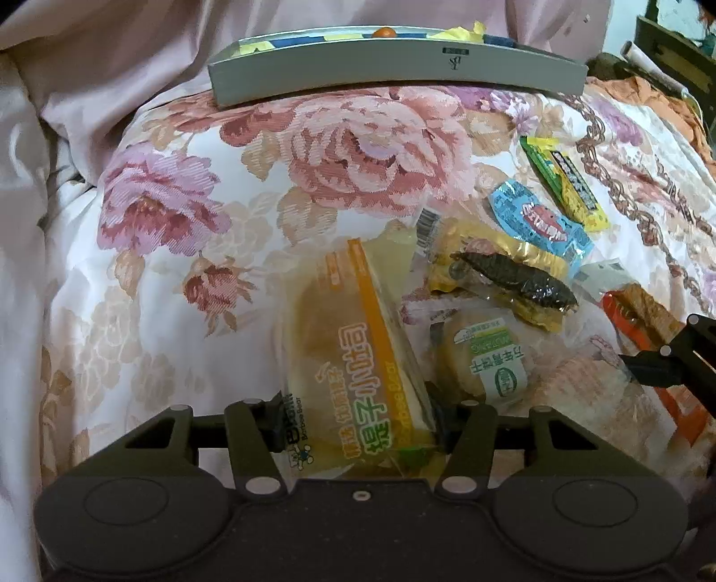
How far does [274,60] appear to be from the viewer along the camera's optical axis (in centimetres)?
17.6

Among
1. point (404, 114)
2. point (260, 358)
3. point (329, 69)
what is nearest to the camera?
point (260, 358)

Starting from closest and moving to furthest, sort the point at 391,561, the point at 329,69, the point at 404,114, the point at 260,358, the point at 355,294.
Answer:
1. the point at 391,561
2. the point at 355,294
3. the point at 260,358
4. the point at 329,69
5. the point at 404,114

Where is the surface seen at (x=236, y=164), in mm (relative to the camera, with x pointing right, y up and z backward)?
(-85, 98, -202)

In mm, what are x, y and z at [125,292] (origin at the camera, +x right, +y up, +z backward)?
(-161, 11, -187)

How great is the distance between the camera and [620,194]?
0.273m

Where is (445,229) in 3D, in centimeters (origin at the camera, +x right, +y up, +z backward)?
(5.2, 4.8, -19.7)

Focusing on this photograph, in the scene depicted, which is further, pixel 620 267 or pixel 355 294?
pixel 620 267

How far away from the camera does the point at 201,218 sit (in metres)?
0.203

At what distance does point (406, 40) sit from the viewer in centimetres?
18.2

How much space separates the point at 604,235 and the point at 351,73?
255 millimetres

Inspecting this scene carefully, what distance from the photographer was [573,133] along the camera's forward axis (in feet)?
0.862

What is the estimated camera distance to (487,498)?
5.5 centimetres

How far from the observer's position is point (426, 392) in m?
0.111

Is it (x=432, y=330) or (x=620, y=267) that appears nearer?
(x=432, y=330)

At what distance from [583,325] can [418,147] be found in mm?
178

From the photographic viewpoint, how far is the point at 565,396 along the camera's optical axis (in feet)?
0.469

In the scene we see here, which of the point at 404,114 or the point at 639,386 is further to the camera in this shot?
the point at 404,114

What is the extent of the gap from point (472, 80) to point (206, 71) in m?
0.296

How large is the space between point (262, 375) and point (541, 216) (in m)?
0.228

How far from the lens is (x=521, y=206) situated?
0.764ft

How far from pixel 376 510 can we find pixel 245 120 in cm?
23.6

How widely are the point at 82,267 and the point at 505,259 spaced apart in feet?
0.994
